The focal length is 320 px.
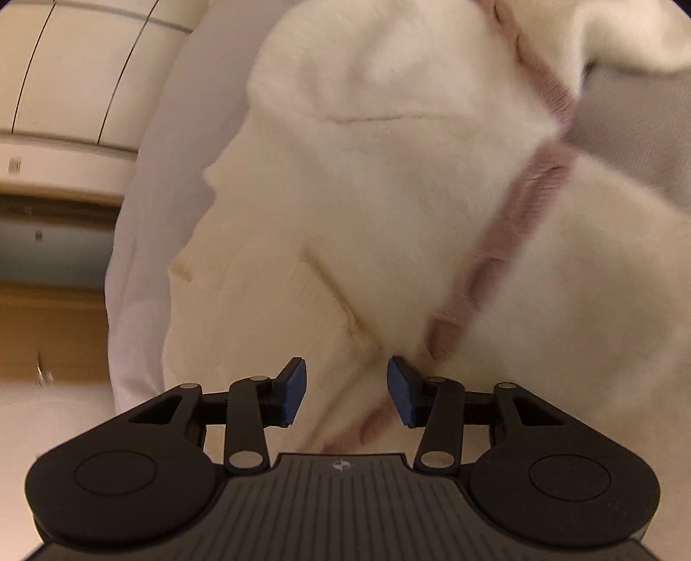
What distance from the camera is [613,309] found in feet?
0.22

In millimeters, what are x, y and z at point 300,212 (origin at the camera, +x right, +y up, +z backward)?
(-26, 46, -172)

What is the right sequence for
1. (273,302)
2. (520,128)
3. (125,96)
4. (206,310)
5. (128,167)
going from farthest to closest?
(128,167), (125,96), (206,310), (273,302), (520,128)

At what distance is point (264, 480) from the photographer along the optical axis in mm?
51

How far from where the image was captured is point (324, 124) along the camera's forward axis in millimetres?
153

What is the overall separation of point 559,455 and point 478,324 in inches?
2.27

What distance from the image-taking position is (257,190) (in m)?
0.21

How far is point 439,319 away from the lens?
0.380 feet

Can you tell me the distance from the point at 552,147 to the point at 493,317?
0.06 metres

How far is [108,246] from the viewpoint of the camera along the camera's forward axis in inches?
95.71

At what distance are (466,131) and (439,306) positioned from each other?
0.222 feet

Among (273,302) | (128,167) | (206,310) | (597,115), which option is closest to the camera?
(597,115)

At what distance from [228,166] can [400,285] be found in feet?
0.65

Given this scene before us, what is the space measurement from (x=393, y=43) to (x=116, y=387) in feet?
2.01

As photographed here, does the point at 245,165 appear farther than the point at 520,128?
Yes

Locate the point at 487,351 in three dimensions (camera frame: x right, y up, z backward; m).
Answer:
(0.048, -0.019, -0.102)

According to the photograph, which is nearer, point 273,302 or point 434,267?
point 434,267

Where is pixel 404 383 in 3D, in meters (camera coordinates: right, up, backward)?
(0.019, -0.029, -0.103)

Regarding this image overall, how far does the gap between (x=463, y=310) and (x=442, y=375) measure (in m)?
0.03

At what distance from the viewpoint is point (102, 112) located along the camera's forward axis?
1116 millimetres

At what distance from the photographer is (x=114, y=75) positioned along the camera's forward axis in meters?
1.02

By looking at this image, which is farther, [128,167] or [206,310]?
[128,167]

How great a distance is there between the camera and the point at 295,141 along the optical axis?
17.2cm
